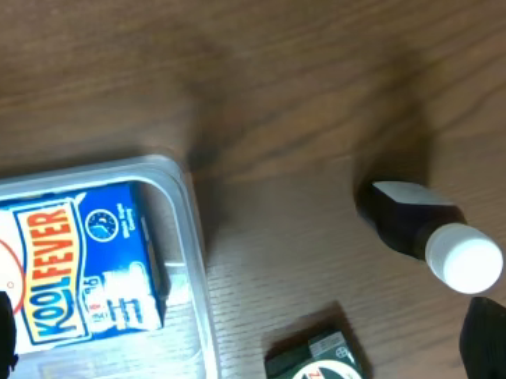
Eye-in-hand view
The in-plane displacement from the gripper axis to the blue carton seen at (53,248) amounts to 11.9 centimeters to the left and 9.8 centimeters down.
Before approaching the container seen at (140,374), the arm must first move 7.5 centimeters to the left and 21.7 centimeters down.
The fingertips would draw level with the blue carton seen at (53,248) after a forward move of 16.9 centimeters.
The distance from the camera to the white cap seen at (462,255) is 21.2 centimeters.
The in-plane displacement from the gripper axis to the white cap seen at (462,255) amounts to 10.5 centimeters to the right and 5.6 centimeters down.
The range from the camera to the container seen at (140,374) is 34.4 centimeters.
